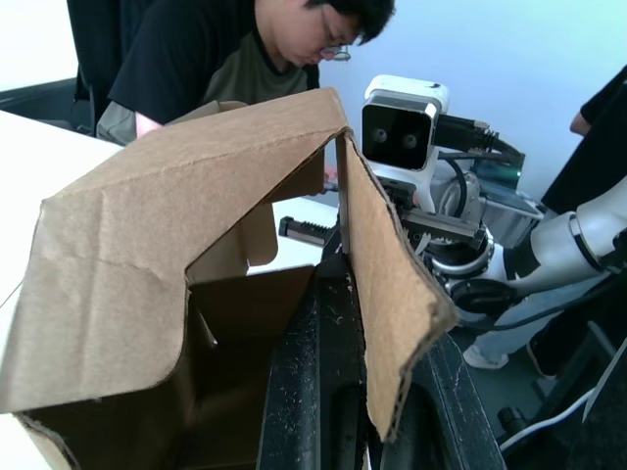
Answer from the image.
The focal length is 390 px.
Measured from the camera, the spot at [200, 80] is 81.2 centimeters away.
Between the spot at [154, 111] and the spot at [597, 211], the one that lies farther from the camera is the spot at [154, 111].
Judging by eye, the spot at [179, 30] is 76.6 centimeters from the camera.
From the viewpoint of this photo, the spot at [120, 38] is 89.4 centimeters away.
Judging by eye, the spot at [607, 237] is 32.7 centimeters from the camera.
